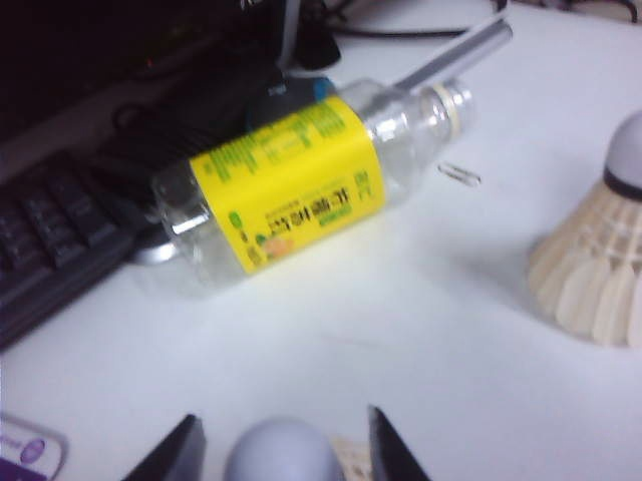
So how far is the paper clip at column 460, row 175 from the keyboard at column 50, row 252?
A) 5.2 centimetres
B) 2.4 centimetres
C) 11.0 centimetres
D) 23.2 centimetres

D

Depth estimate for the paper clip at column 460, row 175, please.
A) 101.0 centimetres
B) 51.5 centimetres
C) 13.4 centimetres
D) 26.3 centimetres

D

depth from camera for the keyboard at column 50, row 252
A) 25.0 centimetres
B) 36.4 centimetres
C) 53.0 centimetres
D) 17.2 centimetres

A

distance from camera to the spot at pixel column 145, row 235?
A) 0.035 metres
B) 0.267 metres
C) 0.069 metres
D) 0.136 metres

B

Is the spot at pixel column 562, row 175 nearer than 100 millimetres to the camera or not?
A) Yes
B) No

B

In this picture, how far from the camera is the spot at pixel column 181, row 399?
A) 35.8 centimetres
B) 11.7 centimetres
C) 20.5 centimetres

C

